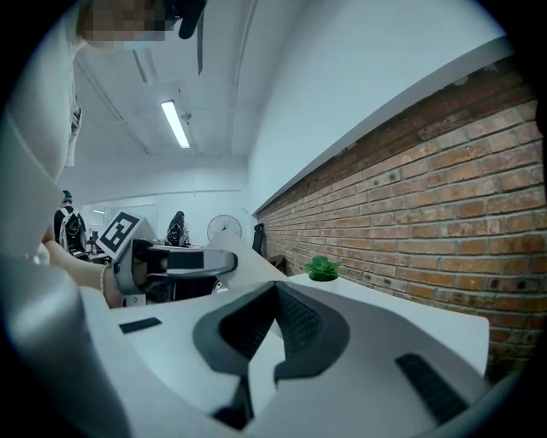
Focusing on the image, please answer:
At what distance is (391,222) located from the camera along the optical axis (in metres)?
0.46

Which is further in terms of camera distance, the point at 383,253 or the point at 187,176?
the point at 187,176

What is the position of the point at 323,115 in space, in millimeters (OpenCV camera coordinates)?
(276, -598, 601)

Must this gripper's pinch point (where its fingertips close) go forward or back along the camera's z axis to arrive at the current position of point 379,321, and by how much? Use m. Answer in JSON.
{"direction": "back", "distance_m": 0.062}

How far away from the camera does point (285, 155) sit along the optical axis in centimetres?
112.9

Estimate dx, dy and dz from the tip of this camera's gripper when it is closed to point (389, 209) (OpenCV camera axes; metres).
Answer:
(0.509, -0.095, 0.354)

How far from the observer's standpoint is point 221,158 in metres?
3.29

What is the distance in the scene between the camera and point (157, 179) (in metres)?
2.68

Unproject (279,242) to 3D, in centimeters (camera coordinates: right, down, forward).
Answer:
(4.8, 34.1, 182.1)

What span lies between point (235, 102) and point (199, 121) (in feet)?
2.92

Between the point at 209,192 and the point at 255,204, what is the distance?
1472mm

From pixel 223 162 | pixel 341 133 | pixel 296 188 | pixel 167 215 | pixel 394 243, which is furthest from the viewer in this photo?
pixel 223 162

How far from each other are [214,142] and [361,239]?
3654 mm

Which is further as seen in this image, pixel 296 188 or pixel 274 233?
pixel 274 233

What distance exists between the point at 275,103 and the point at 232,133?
65.77 inches

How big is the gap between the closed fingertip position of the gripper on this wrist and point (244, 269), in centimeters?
4.9

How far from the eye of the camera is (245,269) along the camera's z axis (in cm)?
14.3

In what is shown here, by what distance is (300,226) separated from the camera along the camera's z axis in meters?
1.24

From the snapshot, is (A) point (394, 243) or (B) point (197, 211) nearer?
(A) point (394, 243)

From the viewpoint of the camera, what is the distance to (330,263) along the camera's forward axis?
0.44m

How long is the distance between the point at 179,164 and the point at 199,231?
193.6 centimetres

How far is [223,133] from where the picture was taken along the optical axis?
102.49 inches

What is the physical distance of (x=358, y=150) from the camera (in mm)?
573

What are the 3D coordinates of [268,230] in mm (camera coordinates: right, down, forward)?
(-124, 214, 2301)

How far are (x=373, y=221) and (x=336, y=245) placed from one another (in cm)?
31.0

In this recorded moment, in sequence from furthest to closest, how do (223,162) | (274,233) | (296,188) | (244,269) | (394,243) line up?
(223,162)
(274,233)
(296,188)
(394,243)
(244,269)

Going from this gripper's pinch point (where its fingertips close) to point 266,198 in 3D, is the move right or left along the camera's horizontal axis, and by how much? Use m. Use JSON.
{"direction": "left", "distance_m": 0.127}
